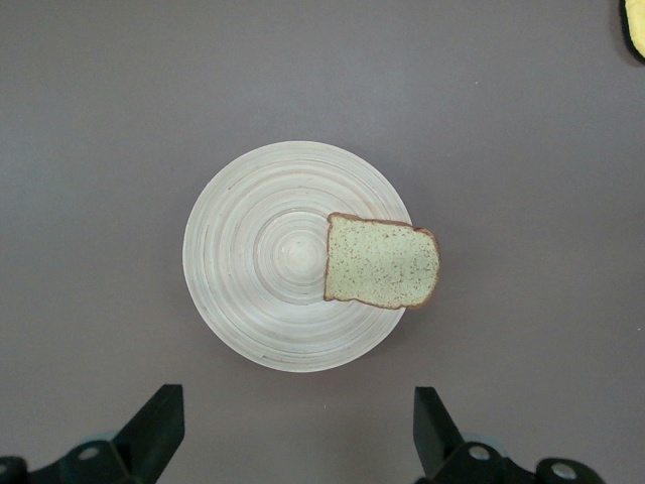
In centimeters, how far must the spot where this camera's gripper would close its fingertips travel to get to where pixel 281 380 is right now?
42.5

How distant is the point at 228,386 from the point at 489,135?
50.1 cm

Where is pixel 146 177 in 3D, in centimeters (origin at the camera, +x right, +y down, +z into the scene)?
(-24.0, -9.1, 52.0)

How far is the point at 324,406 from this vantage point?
570 mm

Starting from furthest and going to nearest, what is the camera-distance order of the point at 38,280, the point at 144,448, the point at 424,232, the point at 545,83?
1. the point at 38,280
2. the point at 545,83
3. the point at 424,232
4. the point at 144,448

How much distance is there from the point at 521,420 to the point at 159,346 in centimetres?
53.7

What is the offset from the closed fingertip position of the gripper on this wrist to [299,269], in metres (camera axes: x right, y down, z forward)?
(-0.025, -0.031, 0.366)

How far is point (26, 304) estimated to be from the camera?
0.548 meters

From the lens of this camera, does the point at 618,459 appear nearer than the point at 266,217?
No

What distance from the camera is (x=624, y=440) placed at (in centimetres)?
56.9

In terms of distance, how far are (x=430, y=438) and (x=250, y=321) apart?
1.400ft

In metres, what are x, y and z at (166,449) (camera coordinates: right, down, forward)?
(-0.055, 0.070, 0.133)

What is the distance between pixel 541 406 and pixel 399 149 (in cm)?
42.4

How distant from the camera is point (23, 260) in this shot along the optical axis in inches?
21.18

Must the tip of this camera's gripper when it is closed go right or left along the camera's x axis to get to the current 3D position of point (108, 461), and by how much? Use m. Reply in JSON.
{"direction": "left", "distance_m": 0.046}

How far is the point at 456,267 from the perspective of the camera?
534 millimetres

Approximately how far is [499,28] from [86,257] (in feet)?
2.040

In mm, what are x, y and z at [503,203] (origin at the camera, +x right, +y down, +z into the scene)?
(237, -58, 518)

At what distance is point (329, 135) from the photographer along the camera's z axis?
1.673ft

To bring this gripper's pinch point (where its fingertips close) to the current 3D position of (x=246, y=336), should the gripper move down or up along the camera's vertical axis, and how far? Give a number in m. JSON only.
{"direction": "down", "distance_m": 0.059}

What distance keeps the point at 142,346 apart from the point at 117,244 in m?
0.150

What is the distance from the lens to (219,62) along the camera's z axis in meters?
0.494

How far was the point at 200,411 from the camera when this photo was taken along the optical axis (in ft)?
1.878

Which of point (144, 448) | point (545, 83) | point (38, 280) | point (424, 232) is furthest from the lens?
point (38, 280)

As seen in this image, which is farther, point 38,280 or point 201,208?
point 38,280

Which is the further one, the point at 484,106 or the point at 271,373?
the point at 271,373

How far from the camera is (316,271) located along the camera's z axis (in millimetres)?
530
